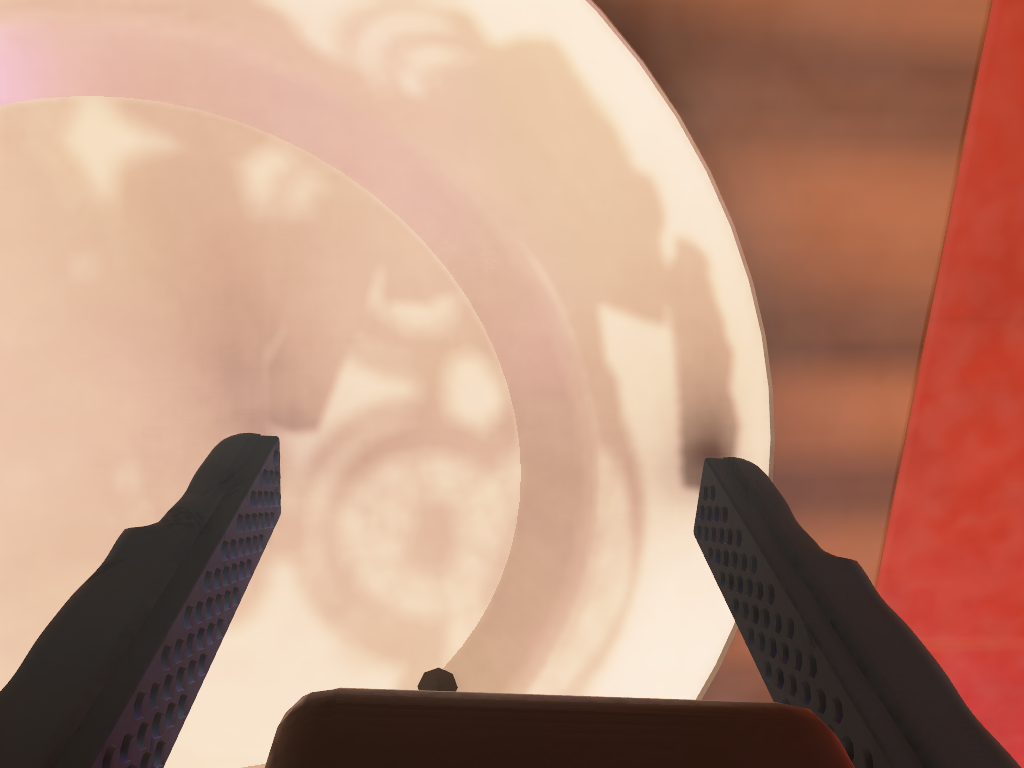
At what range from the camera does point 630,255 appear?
0.530 feet

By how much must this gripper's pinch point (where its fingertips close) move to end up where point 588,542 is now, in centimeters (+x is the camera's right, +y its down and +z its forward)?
(2.0, 1.4, 1.8)

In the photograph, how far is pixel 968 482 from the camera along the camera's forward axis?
3.560ft

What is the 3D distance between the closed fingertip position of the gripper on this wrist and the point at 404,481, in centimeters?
2.9

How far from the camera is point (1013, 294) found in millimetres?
999

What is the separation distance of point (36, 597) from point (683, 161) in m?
0.167

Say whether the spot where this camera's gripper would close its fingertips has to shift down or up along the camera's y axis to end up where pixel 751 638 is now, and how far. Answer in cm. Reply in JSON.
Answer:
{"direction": "down", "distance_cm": 2.0}

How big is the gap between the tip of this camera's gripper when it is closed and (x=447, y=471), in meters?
0.023

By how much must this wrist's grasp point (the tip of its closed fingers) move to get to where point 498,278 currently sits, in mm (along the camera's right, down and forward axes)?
(1, -40, 0)

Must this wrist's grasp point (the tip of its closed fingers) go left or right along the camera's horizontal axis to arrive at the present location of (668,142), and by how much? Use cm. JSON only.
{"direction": "right", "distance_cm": 3.2}

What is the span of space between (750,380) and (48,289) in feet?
0.455

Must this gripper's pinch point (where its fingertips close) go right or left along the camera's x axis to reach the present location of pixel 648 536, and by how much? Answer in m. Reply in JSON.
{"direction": "right", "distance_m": 0.033}

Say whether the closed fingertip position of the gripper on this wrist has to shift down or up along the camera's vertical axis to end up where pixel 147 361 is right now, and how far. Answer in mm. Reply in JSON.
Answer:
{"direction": "up", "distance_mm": 24}

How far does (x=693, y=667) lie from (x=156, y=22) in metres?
0.168

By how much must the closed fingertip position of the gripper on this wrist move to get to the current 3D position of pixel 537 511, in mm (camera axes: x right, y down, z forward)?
(9, 8, 22)

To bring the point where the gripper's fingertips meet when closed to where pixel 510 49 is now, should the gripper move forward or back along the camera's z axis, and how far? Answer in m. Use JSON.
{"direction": "back", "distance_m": 0.020}

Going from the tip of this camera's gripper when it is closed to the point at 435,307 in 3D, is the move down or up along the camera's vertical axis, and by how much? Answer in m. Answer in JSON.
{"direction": "up", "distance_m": 0.035}

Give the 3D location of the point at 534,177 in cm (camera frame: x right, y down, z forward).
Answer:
(0.4, -3.7, 15.6)

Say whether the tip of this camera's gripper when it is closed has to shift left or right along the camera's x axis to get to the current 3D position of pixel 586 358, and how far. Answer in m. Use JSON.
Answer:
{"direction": "right", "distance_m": 0.018}

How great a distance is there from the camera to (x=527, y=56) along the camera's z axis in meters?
0.148
